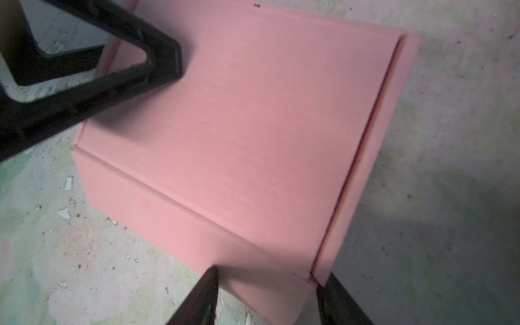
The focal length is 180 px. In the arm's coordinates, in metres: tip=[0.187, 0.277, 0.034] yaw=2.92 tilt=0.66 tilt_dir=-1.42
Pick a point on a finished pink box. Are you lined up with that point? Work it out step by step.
Finished pink box: at (230, 163)
Spot straight below the gripper: (262, 275)
Offset right in the picture ~ -0.009 m
Offset up in the picture ~ 0.051 m
Picture right, in the arm's axes = (cos(yaw), sin(yaw)) = (cos(2.92), sin(2.92)) = (-0.976, 0.220)
Picture up, in the arm's axes = (-sin(yaw), cos(yaw)) = (-0.220, -0.976)
Move = offset right * picture right + offset up * picture up = -0.009 * (-0.976, 0.220) + 0.051 * (-0.220, -0.976) = (-0.002, -0.052) m
New position = tip + move = (0.187, 0.277) + (-0.002, -0.052) = (0.185, 0.225) m
Length of the move = sqrt((-0.002)**2 + (-0.052)**2) = 0.052 m
Lined up (within 0.02 m)? 0.052 >= 0.02, so no
